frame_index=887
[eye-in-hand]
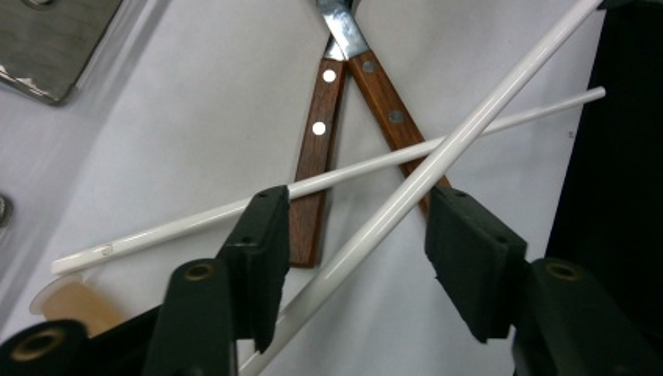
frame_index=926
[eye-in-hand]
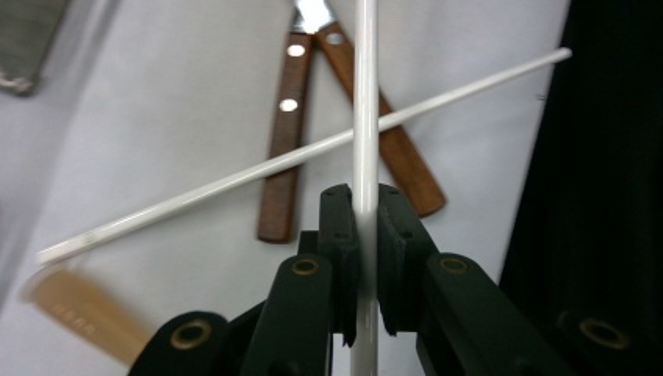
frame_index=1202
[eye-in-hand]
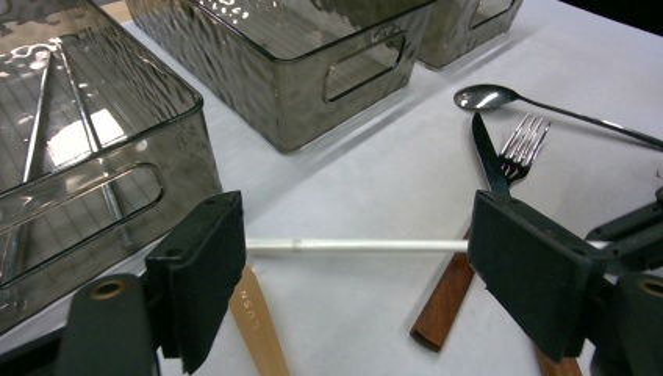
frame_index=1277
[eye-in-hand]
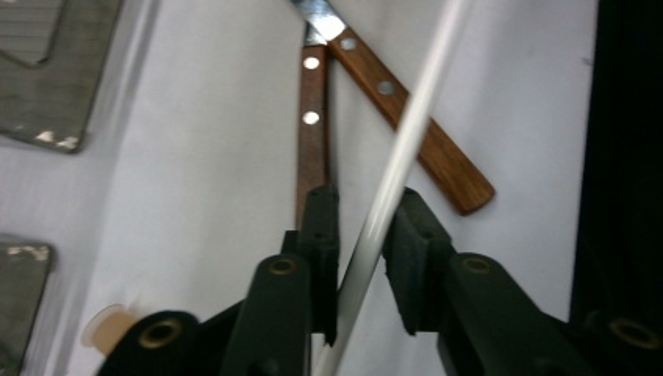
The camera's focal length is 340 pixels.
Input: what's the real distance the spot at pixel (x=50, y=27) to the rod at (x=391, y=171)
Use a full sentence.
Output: From the spot at pixel (x=50, y=27) to the rod at (x=391, y=171) it is 18.5cm.
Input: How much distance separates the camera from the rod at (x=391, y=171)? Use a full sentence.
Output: The camera sees the rod at (x=391, y=171) at a depth of 9.5cm.
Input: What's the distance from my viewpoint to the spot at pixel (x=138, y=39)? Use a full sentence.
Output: Along the camera's viewing axis, the spot at pixel (x=138, y=39) is 19.6cm out.
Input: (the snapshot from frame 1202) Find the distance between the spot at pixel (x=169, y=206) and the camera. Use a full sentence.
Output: From the lens, the spot at pixel (x=169, y=206) is about 18.8cm away.
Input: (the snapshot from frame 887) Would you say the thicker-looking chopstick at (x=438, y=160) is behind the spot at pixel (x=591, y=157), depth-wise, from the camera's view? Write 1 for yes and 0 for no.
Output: 0
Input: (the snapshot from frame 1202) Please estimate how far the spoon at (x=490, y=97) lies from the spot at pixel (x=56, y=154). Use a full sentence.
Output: The Euclidean distance from the spoon at (x=490, y=97) to the spot at pixel (x=56, y=154) measures 34.2cm.
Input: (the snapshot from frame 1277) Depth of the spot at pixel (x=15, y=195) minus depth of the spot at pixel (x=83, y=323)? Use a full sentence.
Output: The camera's distance to the spot at pixel (x=15, y=195) is greater than its distance to the spot at pixel (x=83, y=323) by 2.7cm.
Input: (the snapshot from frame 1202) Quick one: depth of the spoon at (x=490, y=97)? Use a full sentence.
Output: From the lens, the spoon at (x=490, y=97) is about 30.0cm away.
